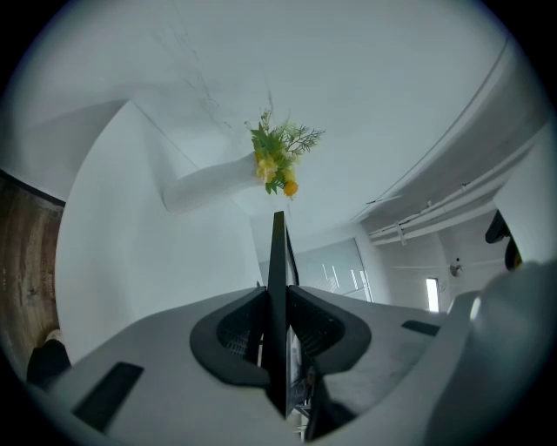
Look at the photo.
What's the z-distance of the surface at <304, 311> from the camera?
82 mm
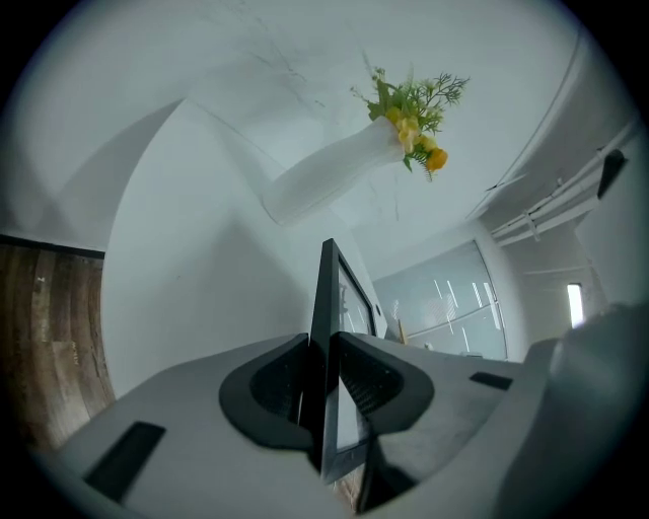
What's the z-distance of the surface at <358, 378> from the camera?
75 mm
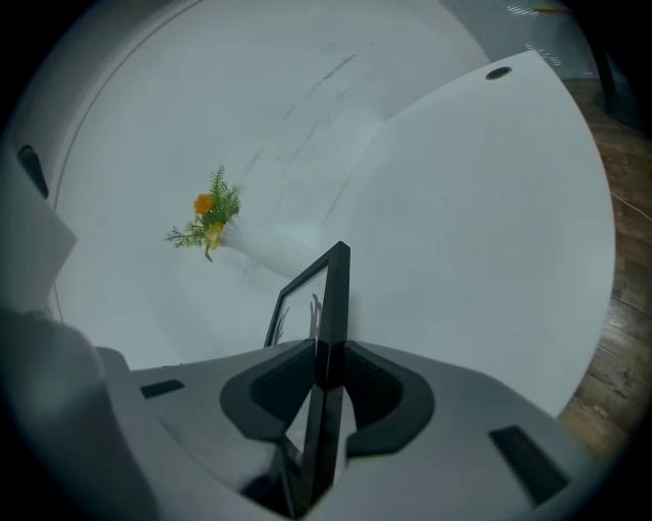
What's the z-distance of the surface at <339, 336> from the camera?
105 mm
